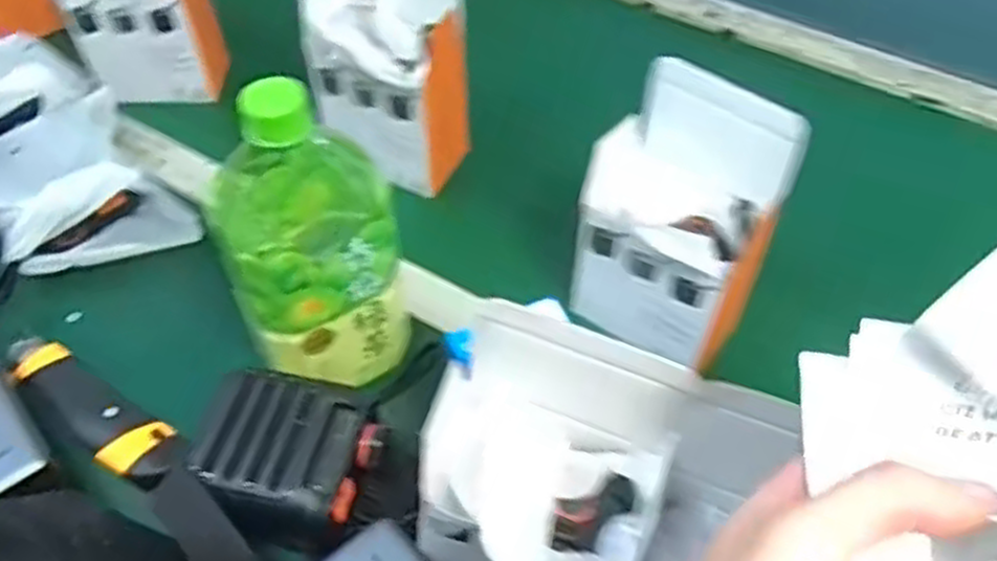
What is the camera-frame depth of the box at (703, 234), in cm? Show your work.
Edge pixels: (731, 81), (625, 342)
Actual size parallel to the image plane ≈ 17.6 cm
Size in pixels = √((731 − 625)² + (342 − 81)²) = 282 px
Focal length ≈ 830 px
Distance from the camera = focal length × actual size ÷ size in pixels = 830 × 17.6 ÷ 282 = 51.8 cm
